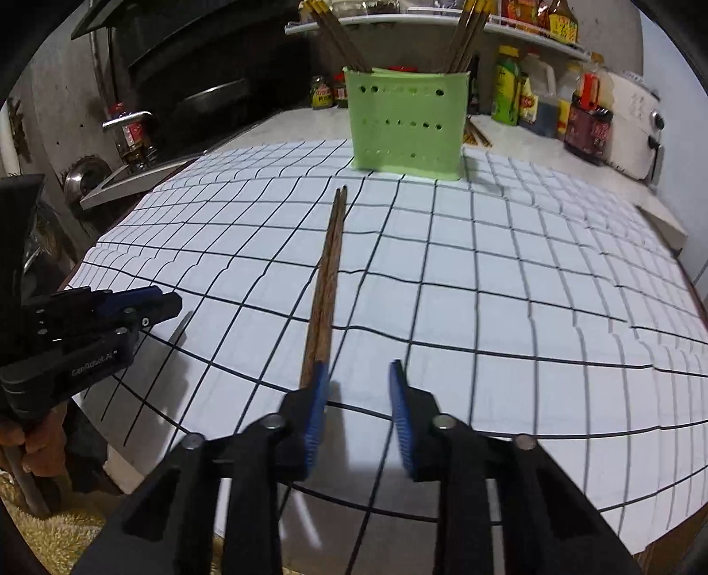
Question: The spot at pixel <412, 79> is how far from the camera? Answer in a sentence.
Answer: The depth is 8 inches.

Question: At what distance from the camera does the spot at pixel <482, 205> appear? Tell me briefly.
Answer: 10 inches from the camera.

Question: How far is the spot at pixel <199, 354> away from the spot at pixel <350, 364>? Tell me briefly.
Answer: Best guess: 4 inches.

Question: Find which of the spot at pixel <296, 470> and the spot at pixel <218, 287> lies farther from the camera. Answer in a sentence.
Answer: I think the spot at pixel <218, 287>.

